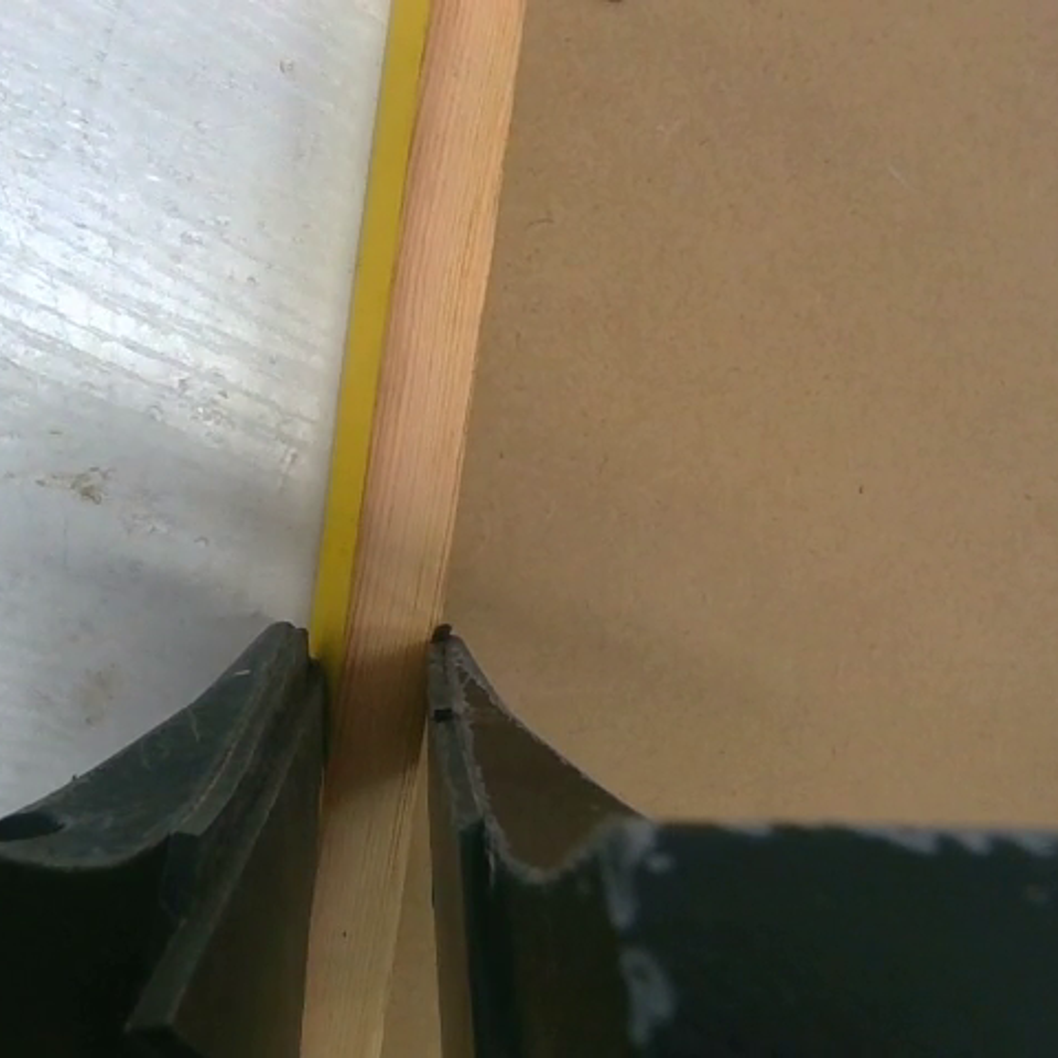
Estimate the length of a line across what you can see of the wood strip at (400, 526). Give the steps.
Real span: about 1.5 cm
Edge pixels: (360, 522), (450, 533)
Apparent span = sqrt((450 - 360)^2 + (533 - 522)^2) = 91 px
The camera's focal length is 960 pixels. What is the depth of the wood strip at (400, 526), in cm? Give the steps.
Depth = focal length * real span / apparent span = 960 * 1.5 / 91 = 15.8 cm
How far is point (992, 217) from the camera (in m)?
0.182
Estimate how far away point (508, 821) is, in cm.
7.6
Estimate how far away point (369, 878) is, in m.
0.156
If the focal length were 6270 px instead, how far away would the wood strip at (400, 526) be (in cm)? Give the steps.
Depth = focal length * real span / apparent span = 6270 * 1.5 / 91 = 103.4 cm
